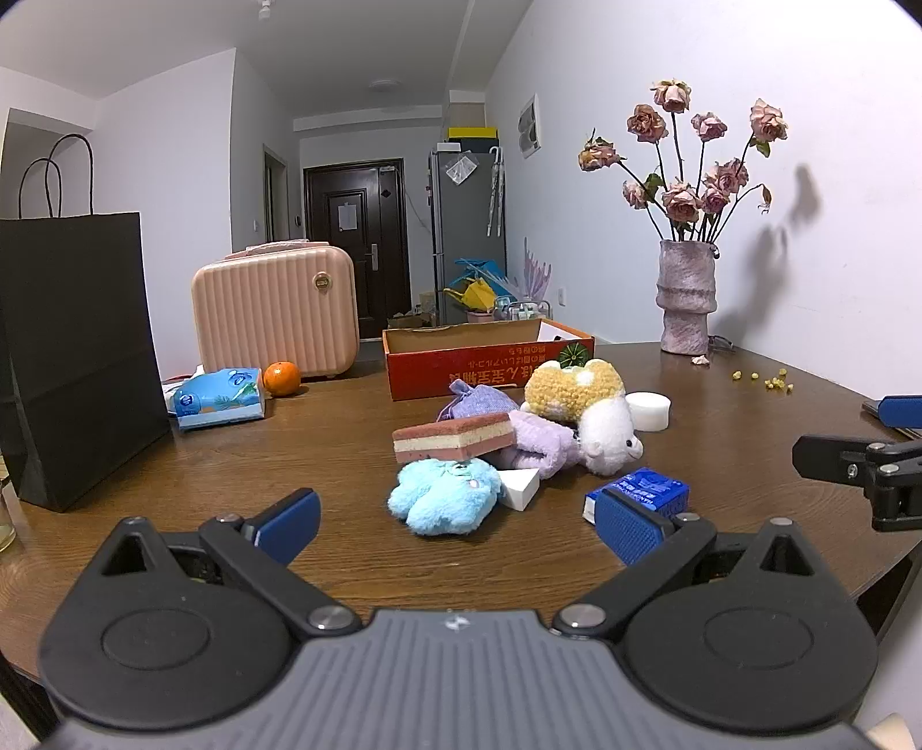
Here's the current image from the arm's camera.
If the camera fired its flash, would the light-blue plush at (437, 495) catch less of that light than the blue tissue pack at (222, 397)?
no
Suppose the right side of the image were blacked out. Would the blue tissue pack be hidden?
no
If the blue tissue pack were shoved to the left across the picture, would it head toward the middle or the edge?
the edge
